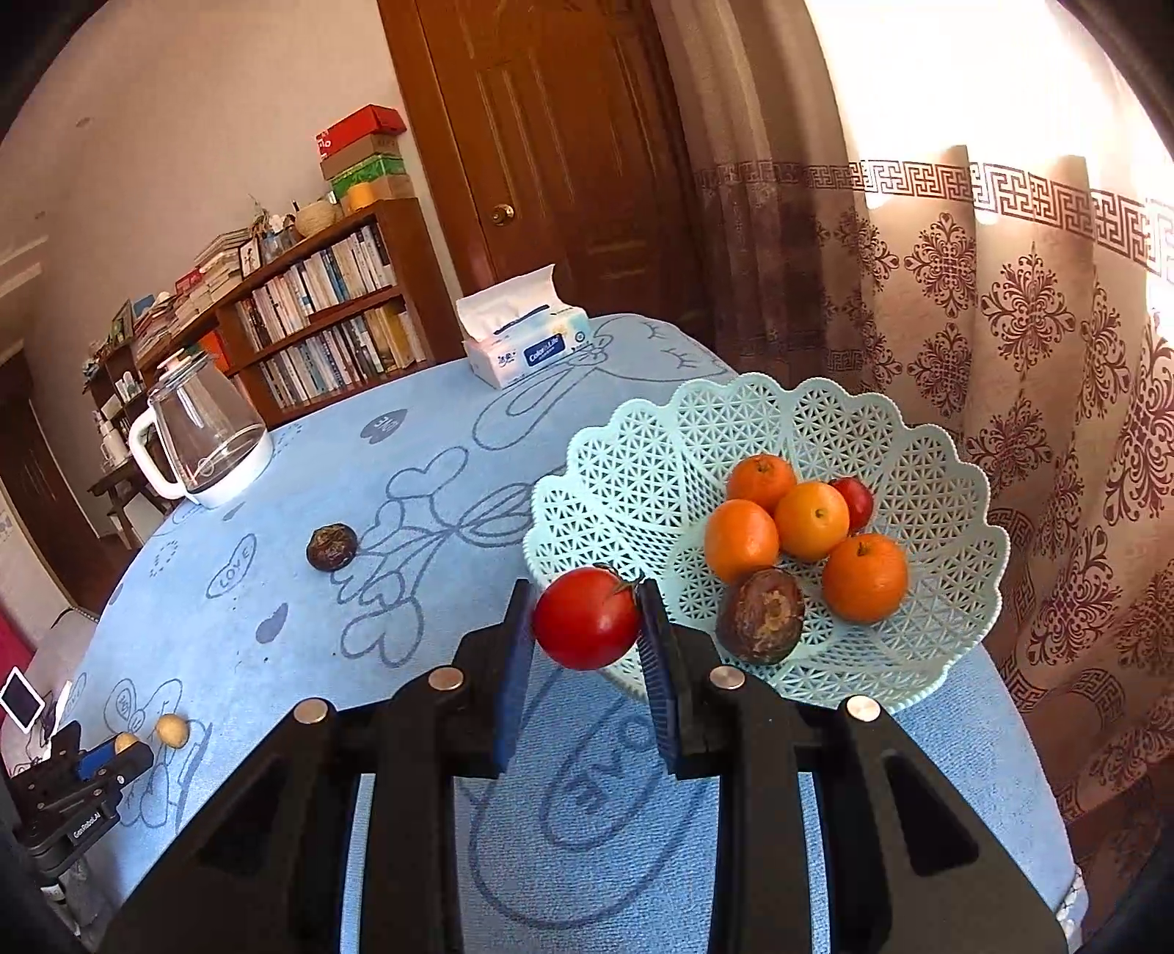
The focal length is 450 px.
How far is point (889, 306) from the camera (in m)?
0.49
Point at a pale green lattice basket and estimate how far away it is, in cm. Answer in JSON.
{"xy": [646, 470], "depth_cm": 25.7}
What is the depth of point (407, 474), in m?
0.38
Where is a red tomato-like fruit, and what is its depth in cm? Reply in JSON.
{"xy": [585, 617], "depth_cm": 10.9}
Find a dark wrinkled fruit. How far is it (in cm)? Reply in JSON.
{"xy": [761, 615], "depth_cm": 16.2}
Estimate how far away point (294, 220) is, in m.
1.03
